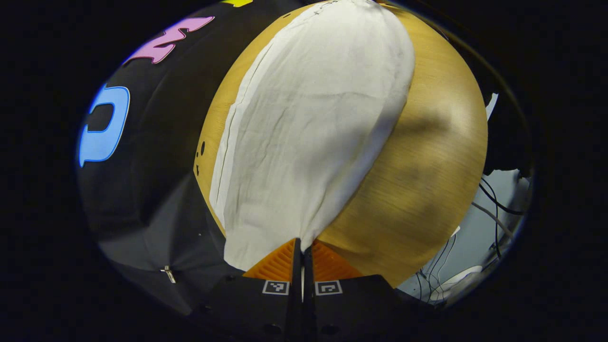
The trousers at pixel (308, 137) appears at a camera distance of 14.5 cm.
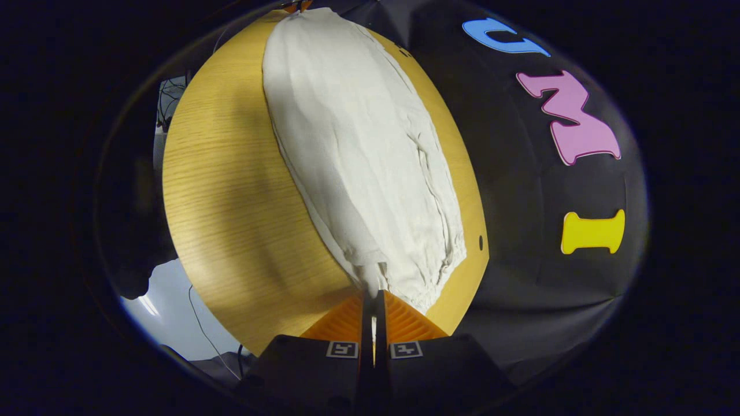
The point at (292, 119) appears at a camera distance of 11.0 cm.
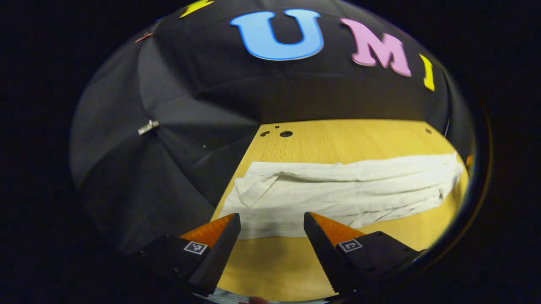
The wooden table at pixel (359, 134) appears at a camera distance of 48.7 cm.
